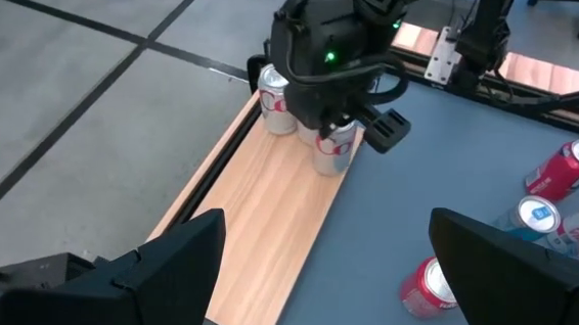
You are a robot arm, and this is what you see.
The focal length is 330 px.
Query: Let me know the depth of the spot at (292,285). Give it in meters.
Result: I'd say 0.49 m.
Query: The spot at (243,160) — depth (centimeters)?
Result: Approximately 61 cm.
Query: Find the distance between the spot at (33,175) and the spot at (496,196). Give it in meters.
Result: I'd say 2.01 m.
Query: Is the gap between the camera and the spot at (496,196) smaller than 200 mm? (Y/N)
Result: N
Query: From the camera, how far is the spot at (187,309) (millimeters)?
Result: It's roughly 80 mm from the lens.
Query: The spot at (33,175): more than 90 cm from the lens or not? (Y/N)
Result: Y
